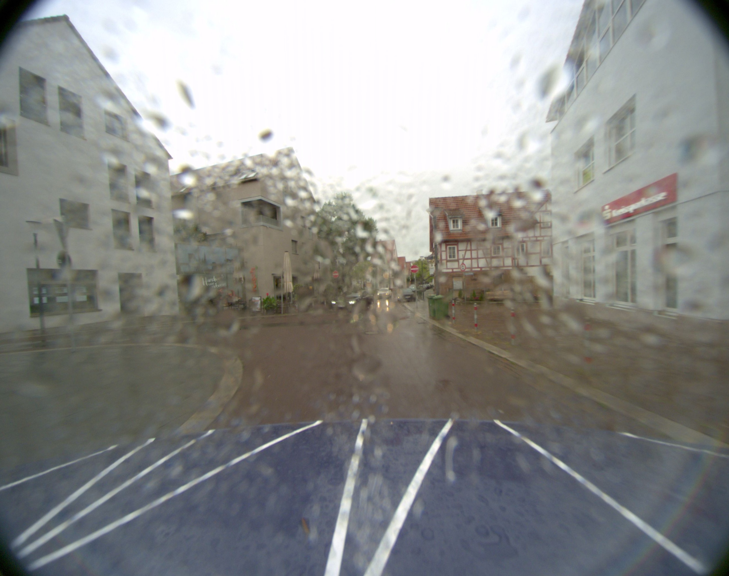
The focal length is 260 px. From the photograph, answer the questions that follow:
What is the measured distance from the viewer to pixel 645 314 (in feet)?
23.2

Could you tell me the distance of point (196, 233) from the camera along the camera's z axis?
20.1 metres

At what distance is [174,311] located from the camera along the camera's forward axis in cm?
1825

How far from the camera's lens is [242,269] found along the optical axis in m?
22.6

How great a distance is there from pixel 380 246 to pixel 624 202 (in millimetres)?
54634

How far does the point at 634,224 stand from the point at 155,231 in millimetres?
24224

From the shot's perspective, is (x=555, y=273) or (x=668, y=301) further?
(x=555, y=273)

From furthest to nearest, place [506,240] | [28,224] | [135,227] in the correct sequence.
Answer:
[506,240] → [135,227] → [28,224]

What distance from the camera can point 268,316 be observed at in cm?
1566

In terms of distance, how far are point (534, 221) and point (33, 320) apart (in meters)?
33.7

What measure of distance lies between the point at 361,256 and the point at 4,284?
69.6 ft

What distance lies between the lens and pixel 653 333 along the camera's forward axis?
6.80m

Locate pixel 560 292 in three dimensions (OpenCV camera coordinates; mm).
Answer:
(9459, 90, 12420)

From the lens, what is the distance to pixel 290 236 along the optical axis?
2566 cm

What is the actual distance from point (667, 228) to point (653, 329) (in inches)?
103

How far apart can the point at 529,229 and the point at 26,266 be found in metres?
33.3

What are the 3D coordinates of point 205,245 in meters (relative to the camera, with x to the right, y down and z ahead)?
(-12.63, -3.53, 20.15)

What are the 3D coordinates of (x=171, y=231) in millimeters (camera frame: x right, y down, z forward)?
(-13836, -4241, 18212)

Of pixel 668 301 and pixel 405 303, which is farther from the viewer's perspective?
pixel 405 303

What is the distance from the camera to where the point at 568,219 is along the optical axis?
1134cm

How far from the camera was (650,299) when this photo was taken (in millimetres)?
6878

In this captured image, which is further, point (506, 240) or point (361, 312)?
point (506, 240)

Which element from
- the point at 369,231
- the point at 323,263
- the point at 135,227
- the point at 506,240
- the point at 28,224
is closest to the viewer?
the point at 28,224
